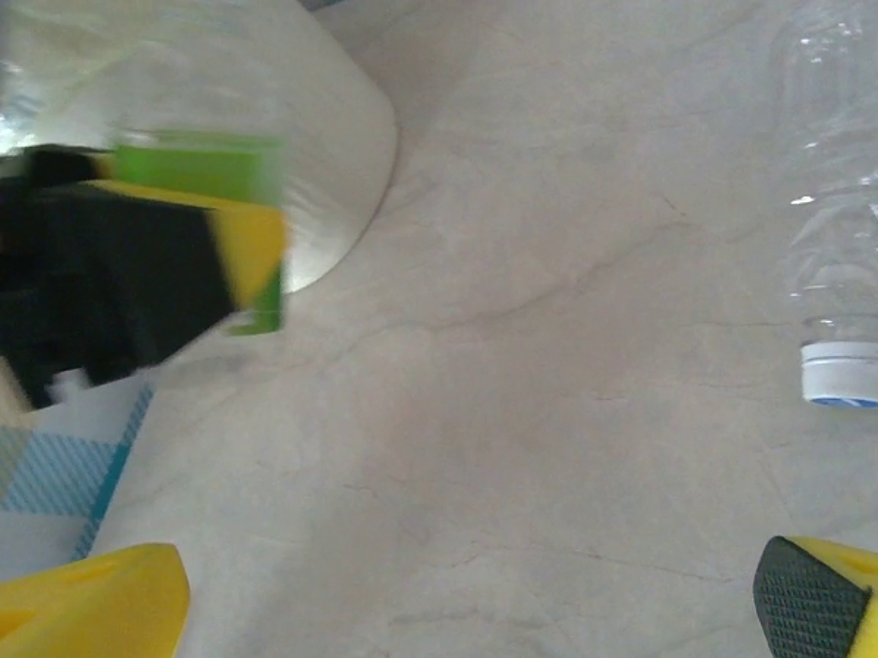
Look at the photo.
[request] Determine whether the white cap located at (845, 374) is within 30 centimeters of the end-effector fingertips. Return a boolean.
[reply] True
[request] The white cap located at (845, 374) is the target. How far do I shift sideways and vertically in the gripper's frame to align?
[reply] Right by 14.2 centimeters, down by 2.9 centimeters
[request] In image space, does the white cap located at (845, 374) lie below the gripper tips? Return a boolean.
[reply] False
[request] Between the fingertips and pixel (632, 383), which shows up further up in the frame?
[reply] Pixel (632, 383)
